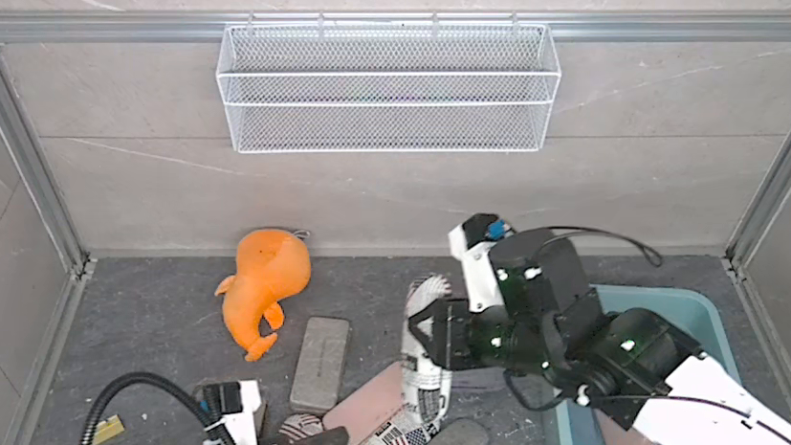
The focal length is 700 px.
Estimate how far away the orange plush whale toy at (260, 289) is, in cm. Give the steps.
Physical size: about 21.0 cm
Opposite edges: (236, 349), (284, 229)
Apparent size = sqrt((284 - 236)^2 + (349 - 229)^2) = 129 px
Depth = focal length * physical size / apparent size = 700 * 21.0 / 129 = 114.0 cm
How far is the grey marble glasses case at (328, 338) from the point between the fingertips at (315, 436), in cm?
33.1
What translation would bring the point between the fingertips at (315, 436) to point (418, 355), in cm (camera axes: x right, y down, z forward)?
11.1, -9.1, -3.8
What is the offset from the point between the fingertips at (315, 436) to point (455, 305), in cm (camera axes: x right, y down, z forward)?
14.1, -14.2, -11.9
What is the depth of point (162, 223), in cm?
122.4
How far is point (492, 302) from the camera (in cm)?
67.1
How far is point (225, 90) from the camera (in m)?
0.89
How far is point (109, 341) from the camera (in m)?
1.12
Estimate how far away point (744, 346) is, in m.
1.11
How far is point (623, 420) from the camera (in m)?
0.53
